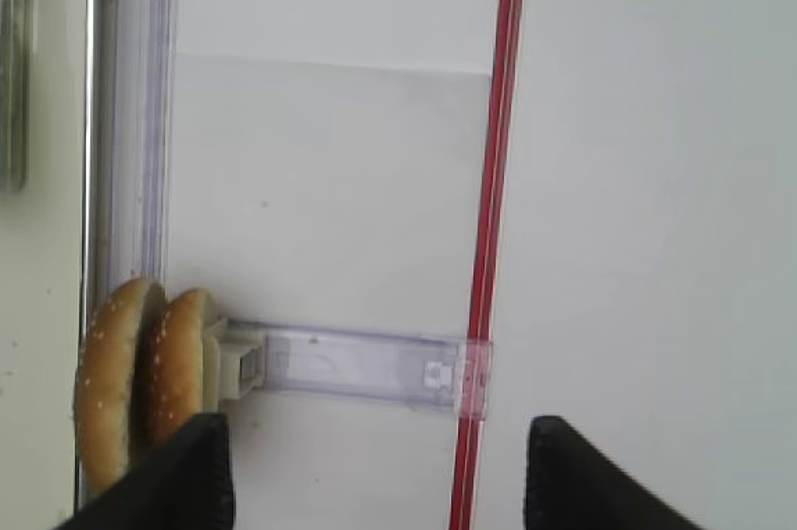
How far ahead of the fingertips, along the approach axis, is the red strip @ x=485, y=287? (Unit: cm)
20.3cm
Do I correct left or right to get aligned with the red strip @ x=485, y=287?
Right
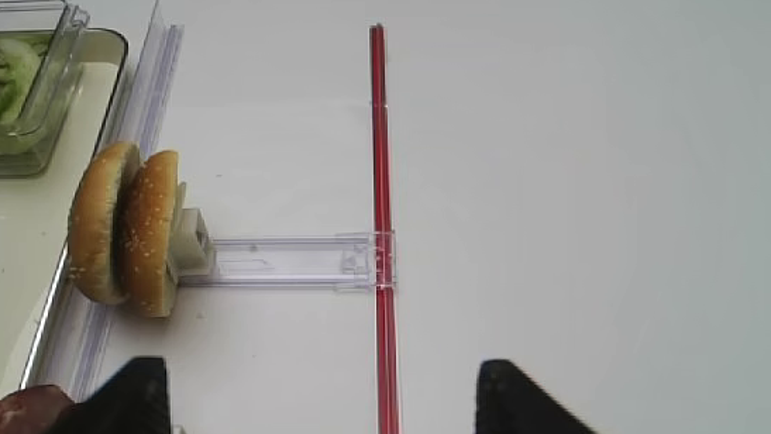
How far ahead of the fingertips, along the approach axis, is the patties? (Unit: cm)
15.0cm
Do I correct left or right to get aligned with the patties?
Left
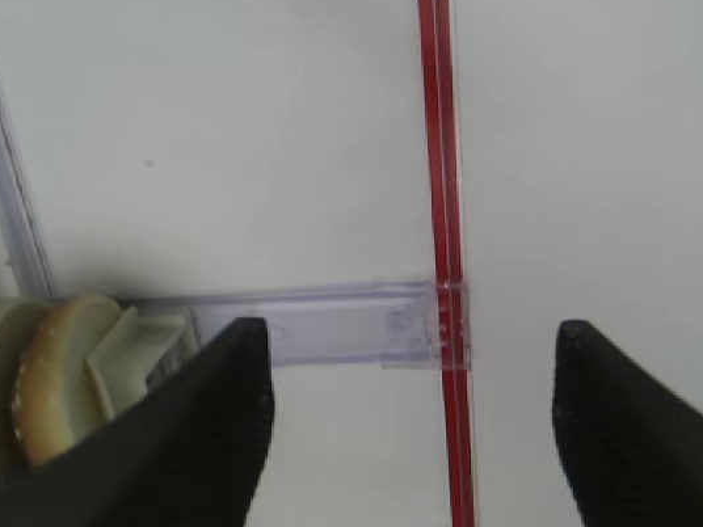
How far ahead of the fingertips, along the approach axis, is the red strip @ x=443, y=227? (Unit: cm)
12.4cm
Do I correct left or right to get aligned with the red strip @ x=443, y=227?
Right
